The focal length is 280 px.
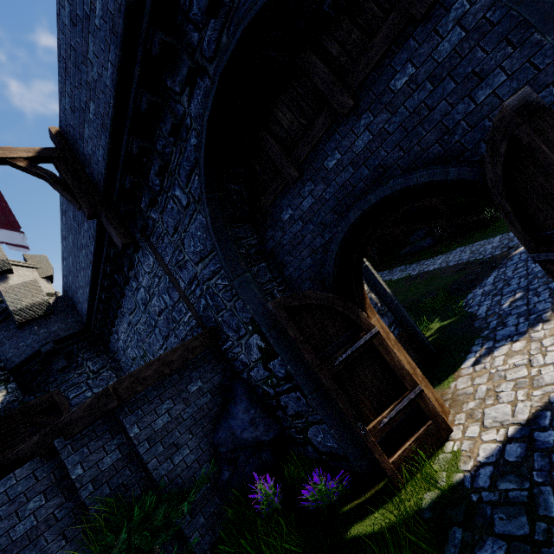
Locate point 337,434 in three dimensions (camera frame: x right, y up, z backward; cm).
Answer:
(106, -277, -489)

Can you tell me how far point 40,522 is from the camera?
4613mm

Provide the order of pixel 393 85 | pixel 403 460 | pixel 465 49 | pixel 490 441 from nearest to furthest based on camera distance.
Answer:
pixel 465 49 < pixel 393 85 < pixel 490 441 < pixel 403 460

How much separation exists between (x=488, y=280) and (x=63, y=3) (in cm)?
1404

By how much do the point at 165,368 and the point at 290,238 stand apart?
12.2 ft

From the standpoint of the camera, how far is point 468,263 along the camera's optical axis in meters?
13.1

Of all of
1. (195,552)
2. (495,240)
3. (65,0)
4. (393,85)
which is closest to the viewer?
(393,85)

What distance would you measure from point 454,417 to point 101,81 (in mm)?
9231

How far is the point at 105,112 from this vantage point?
5.80 meters

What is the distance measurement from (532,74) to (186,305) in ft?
24.1

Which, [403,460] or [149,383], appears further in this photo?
[149,383]

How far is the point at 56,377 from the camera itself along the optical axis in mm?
12828

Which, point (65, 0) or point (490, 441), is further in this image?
point (65, 0)

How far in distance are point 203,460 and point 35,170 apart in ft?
26.0

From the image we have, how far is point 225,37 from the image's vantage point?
3.96 metres

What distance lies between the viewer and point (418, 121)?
12.0 ft

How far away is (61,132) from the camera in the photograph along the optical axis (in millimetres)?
7625

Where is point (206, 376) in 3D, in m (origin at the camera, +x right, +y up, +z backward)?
(-1.68, -2.36, -6.59)

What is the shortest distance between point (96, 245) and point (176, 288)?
3477mm

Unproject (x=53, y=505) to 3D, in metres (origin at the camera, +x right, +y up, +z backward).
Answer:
(-3.86, -3.95, -4.78)

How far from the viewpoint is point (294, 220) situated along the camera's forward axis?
5.43 m

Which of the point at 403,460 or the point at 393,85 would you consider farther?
the point at 403,460

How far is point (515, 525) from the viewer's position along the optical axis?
293 cm
